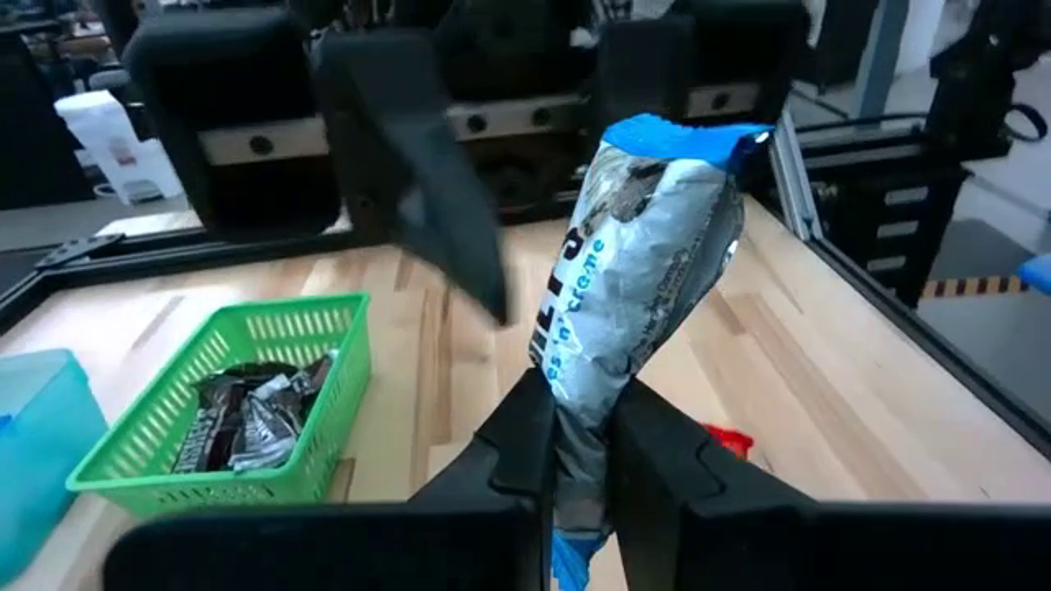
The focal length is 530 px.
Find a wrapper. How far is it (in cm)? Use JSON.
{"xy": [659, 214], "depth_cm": 8.0}
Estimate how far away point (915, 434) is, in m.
0.286
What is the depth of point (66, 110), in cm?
296.3
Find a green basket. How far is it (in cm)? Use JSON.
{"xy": [286, 329], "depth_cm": 37.2}
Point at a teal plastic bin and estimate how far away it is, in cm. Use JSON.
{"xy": [53, 424], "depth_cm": 30.0}
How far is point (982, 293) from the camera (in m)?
1.669
